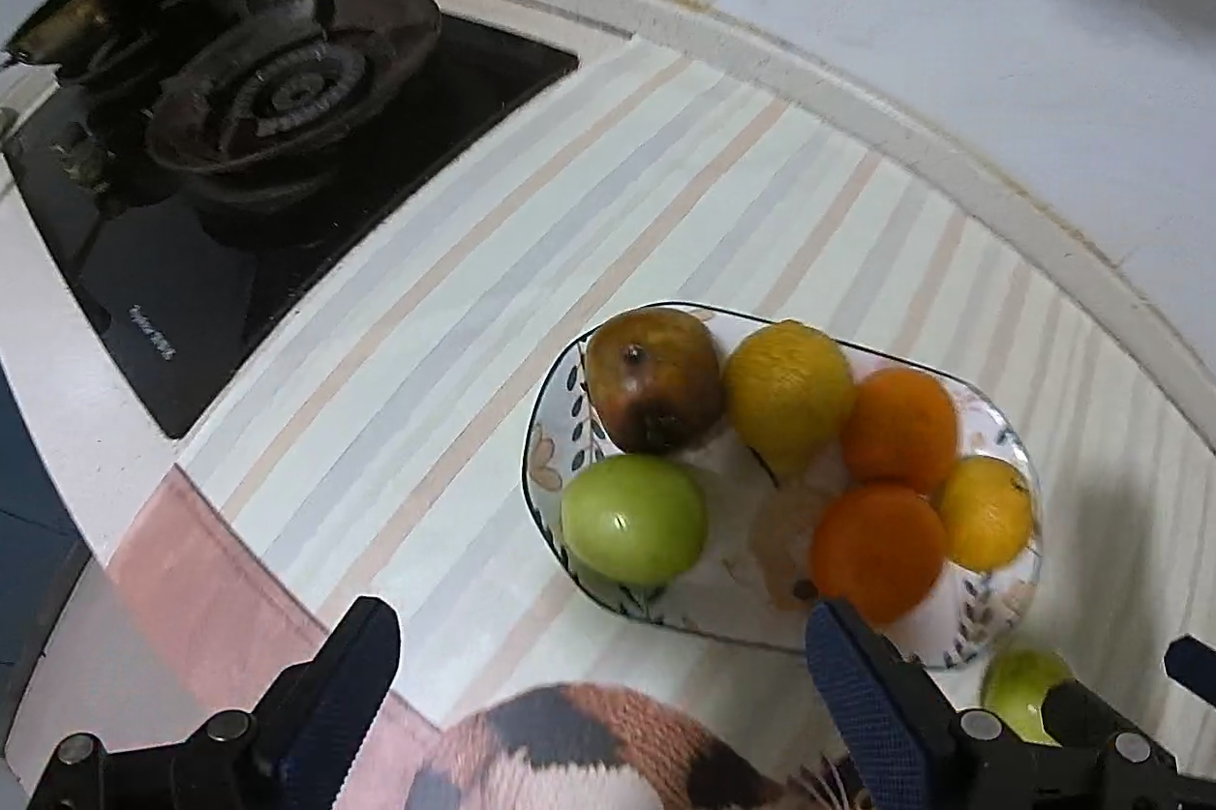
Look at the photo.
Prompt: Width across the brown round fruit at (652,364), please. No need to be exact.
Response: Around 6 cm.

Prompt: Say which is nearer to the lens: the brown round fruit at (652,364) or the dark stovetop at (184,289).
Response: The brown round fruit.

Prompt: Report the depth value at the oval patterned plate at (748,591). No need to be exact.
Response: Around 26 cm.

